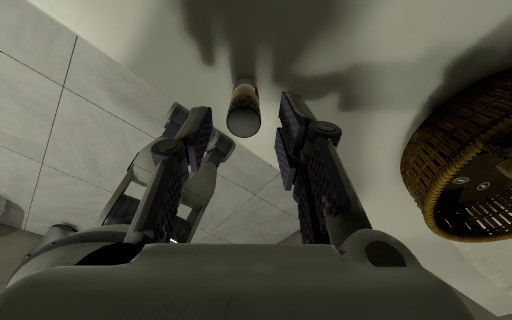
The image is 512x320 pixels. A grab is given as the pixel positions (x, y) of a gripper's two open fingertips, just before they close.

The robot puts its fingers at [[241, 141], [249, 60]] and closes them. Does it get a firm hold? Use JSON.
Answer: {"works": true}

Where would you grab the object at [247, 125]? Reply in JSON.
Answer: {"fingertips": [[216, 103], [273, 107]]}

